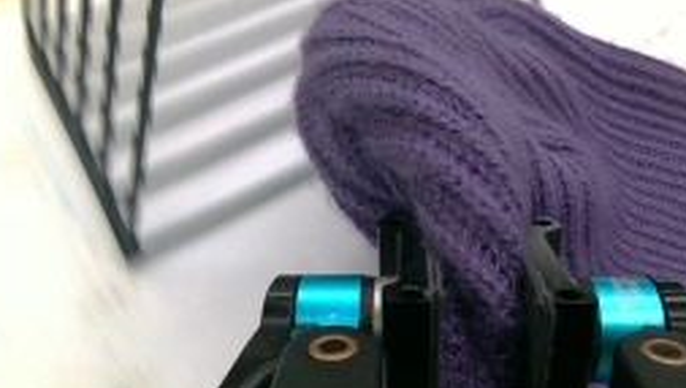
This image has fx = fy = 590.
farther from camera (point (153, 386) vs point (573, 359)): point (153, 386)
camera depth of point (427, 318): 78 mm
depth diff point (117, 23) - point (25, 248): 96 mm
